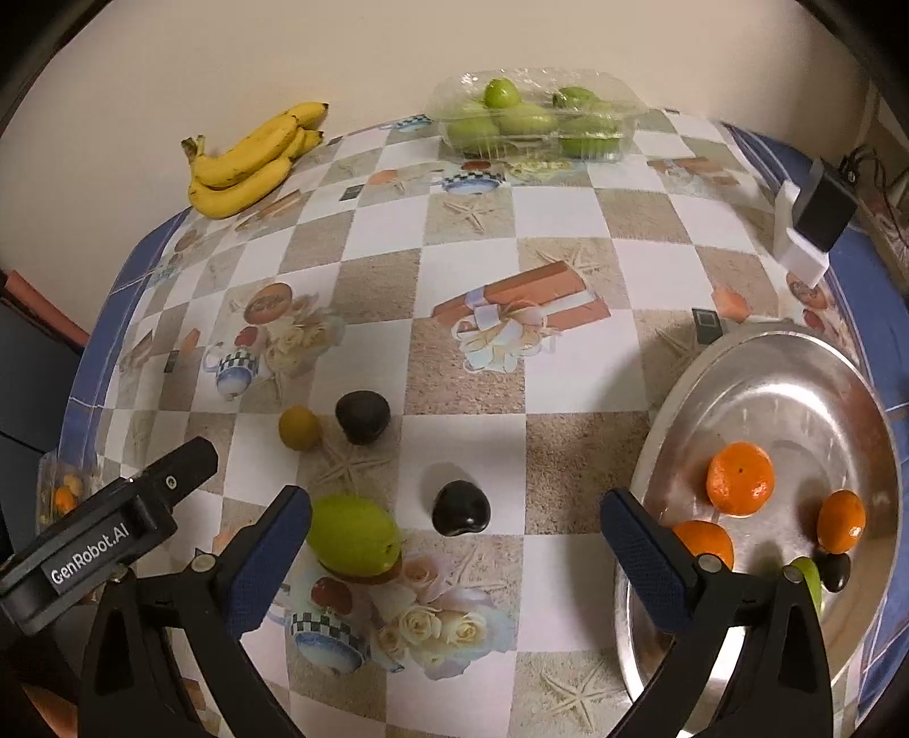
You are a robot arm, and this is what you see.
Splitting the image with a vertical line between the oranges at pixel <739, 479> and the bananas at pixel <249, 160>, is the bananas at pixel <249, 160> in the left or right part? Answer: Left.
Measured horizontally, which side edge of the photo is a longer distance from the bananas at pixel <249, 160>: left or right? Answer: Right.
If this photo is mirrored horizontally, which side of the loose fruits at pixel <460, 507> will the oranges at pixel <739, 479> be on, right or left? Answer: Left.
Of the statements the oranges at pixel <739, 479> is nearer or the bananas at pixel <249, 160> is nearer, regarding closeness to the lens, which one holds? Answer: The oranges is nearer.
